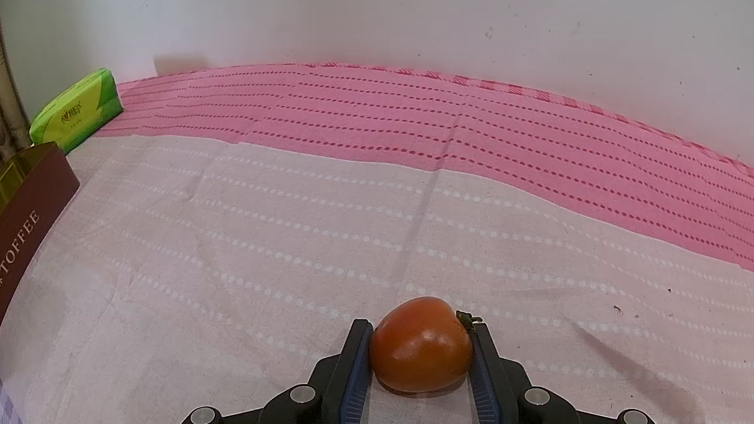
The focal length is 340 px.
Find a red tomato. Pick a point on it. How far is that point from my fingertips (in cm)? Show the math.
Where the fingertips would meet: pixel (420, 336), depth: about 12.9 cm
Red tomato: pixel (420, 352), depth: about 10.2 cm
Ahead = object depth - fingertip depth = 10.2 - 12.9 = -2.7 cm
Right of the fingertips: about 0.0 cm
Down from the fingertips: about -0.2 cm
Straight-line distance = sqrt(ahead^2 + right^2 + down^2) = sqrt((-2.7)^2 + 0.0^2 + (-0.2)^2) = 2.7 cm
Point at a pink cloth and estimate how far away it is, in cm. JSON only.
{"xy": [253, 256], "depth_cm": 15.0}
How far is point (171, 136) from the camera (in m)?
0.223
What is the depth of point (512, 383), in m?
0.086
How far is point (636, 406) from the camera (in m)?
0.108
